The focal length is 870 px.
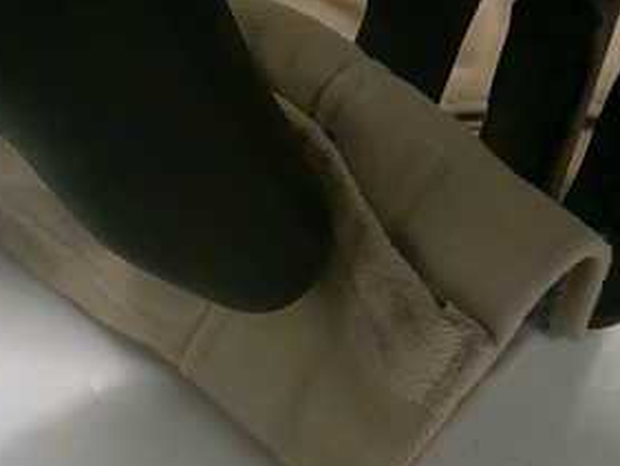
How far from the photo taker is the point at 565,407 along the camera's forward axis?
0.171 meters

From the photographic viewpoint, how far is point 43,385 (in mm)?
142

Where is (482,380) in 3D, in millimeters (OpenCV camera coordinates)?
(34, 30, 171)

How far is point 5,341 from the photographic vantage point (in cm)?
14.8

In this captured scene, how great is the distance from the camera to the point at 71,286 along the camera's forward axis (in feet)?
0.518

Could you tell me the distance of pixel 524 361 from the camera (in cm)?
18.0

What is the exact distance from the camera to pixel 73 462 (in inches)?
5.22

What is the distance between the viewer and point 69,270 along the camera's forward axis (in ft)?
0.519

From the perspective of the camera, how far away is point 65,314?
15.6cm

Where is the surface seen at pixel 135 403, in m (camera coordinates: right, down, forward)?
(-0.028, 0.028, 0.144)

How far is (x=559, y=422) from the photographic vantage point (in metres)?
0.166
